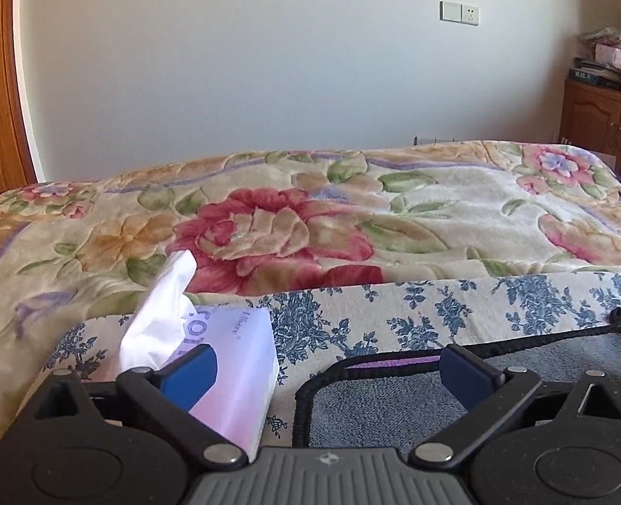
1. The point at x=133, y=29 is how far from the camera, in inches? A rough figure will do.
42 inches
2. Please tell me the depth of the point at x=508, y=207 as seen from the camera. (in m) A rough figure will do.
0.48 meters
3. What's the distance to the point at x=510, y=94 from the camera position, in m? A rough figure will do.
1.24 meters
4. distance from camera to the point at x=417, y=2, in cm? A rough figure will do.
107 centimeters
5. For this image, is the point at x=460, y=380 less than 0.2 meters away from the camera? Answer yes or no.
yes
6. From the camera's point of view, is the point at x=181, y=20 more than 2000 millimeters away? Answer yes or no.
no
